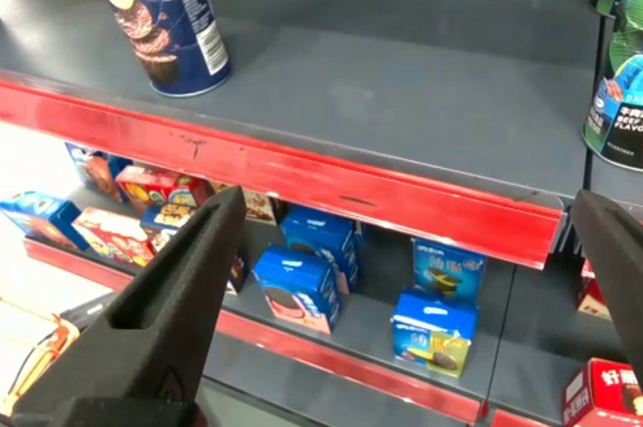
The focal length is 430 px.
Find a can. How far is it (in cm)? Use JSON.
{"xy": [162, 8], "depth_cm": 28.0}
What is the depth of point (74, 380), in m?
0.064
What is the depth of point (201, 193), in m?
0.721
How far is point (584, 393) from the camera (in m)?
0.467
